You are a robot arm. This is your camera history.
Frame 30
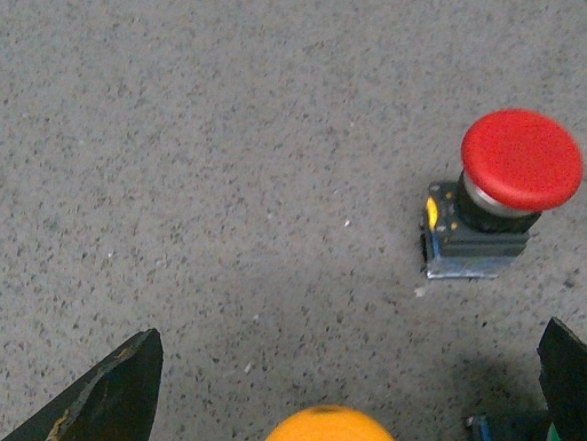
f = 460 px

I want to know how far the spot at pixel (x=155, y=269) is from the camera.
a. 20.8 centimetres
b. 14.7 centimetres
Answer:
a
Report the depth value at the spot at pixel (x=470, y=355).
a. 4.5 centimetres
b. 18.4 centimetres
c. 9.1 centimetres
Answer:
b
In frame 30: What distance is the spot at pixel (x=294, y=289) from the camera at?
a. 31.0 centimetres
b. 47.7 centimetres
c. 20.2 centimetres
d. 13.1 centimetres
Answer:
c
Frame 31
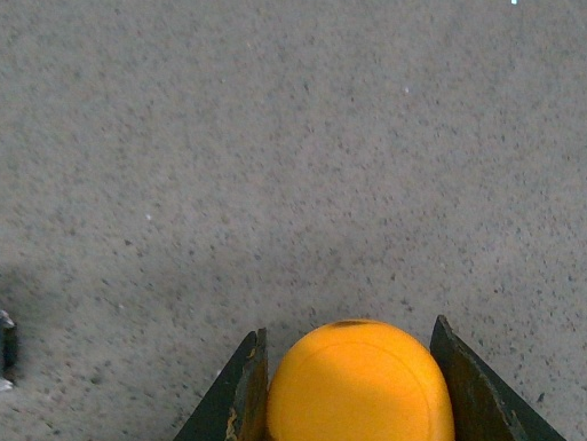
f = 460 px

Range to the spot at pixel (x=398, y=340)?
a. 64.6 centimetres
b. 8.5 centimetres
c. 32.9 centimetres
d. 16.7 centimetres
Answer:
b
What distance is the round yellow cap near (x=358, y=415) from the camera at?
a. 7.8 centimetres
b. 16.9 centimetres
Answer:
a
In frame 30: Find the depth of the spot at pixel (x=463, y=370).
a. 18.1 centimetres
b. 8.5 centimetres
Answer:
a
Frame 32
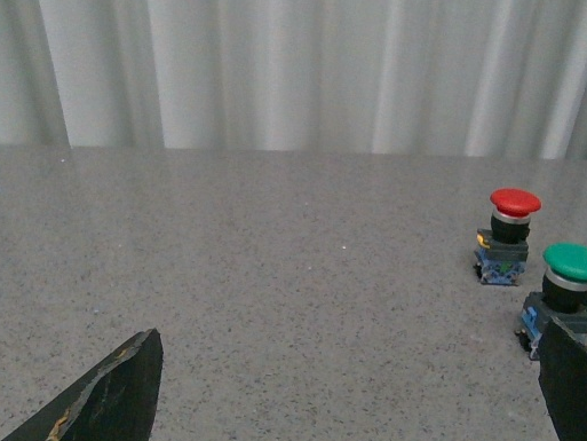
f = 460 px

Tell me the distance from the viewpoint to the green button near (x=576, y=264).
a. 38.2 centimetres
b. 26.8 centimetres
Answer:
b
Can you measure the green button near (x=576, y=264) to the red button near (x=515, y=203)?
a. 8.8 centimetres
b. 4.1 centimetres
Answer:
a
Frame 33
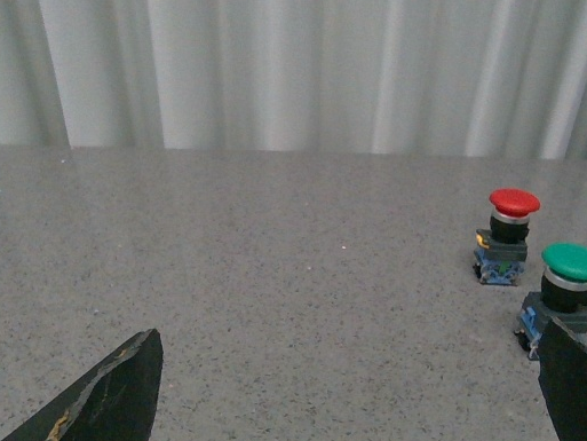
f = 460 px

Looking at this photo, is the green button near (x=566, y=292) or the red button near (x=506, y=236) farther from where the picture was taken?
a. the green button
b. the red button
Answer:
b
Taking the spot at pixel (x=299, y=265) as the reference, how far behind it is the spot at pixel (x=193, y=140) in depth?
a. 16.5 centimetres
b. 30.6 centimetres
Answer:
b
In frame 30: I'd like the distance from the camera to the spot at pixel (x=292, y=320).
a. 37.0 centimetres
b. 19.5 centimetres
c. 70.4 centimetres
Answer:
b
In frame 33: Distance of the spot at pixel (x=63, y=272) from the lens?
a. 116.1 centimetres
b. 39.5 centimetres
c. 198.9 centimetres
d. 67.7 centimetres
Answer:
b
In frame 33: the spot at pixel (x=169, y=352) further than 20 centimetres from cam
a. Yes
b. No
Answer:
a
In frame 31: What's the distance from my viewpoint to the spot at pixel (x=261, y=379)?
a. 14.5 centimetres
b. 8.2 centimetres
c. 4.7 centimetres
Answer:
b
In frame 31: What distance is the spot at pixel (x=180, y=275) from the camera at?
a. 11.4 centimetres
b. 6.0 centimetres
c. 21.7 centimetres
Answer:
c
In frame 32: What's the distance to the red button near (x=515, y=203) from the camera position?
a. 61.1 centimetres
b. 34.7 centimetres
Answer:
b
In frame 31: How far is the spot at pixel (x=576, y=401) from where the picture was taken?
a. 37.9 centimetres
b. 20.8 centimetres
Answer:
b
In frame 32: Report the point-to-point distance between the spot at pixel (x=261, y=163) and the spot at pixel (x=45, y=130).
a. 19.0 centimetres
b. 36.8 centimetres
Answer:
b
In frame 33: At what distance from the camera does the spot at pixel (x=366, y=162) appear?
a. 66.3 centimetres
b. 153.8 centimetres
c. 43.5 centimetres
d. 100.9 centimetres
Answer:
a
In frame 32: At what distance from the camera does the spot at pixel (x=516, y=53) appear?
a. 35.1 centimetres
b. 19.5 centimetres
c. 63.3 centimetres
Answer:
c
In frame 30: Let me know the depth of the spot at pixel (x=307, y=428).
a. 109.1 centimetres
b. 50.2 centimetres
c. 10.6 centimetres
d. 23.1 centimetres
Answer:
c
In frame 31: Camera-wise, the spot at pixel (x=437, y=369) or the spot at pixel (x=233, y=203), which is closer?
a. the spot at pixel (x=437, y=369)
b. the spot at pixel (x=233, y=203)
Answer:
a
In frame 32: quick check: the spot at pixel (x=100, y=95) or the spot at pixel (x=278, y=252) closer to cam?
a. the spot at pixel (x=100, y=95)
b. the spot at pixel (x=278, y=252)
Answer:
b
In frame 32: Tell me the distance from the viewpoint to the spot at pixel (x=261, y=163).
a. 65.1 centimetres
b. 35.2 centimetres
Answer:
a
